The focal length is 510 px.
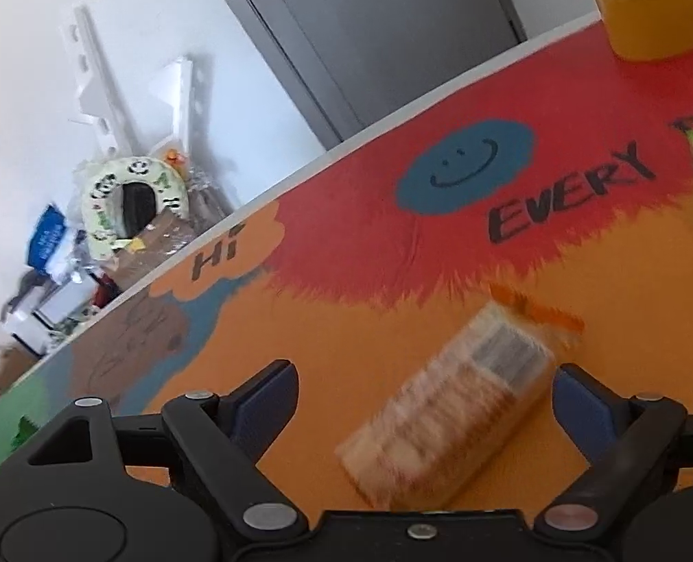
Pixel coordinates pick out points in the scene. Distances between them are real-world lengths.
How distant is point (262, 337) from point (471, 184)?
154 millimetres

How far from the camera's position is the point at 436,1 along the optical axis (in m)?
1.589

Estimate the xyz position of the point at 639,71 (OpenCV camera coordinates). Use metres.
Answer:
(0.189, -0.138, 0.277)

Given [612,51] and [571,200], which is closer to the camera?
[571,200]

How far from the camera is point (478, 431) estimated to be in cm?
16.1

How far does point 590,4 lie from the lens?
3.460 ft

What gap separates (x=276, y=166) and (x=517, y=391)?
182.4 cm

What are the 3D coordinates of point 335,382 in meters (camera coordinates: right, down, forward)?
(-0.006, 0.049, 0.245)

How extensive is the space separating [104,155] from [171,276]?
1.434 metres

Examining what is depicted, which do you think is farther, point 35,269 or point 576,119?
point 35,269

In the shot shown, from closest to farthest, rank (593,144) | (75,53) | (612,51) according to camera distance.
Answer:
(593,144), (612,51), (75,53)

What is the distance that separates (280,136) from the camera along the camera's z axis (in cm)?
182.7

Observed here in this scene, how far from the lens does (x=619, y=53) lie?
0.976 ft

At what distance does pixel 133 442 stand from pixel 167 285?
1.208 feet

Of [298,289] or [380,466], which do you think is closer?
[380,466]

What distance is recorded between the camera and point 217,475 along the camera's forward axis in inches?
2.78

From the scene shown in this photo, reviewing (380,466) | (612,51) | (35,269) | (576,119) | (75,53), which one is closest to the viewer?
(380,466)

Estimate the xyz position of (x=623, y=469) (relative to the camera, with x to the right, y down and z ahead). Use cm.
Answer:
(4.0, 2.9, 6.4)

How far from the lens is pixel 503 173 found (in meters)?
0.282

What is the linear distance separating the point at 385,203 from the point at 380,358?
0.411 ft

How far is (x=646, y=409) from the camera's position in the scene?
3.27 inches

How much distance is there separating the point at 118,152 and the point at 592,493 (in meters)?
1.849

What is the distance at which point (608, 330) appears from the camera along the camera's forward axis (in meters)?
0.177
